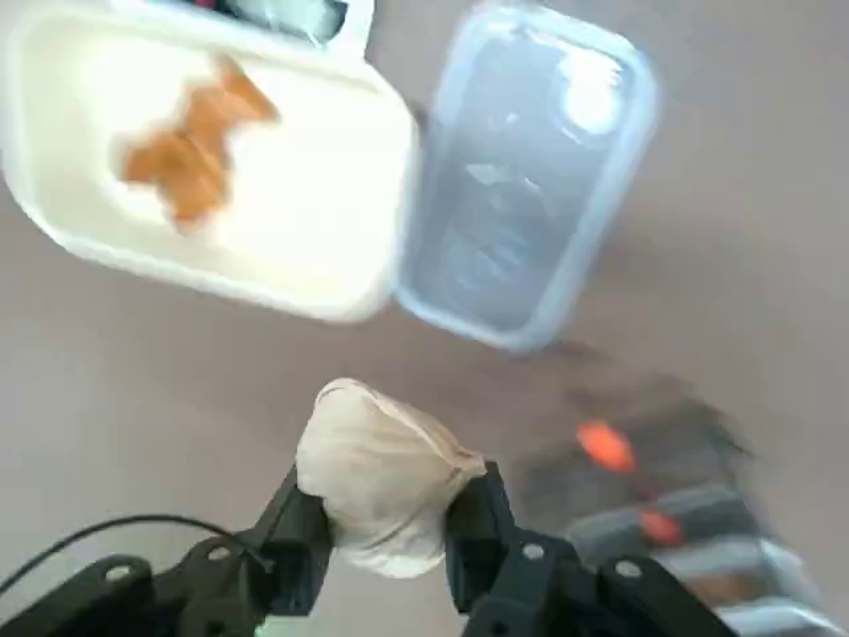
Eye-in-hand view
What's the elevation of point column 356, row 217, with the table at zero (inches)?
1.6

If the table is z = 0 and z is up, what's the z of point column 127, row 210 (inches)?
2.0

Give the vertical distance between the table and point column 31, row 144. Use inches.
3.4

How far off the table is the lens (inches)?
12.7

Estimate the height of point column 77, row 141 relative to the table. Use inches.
2.5

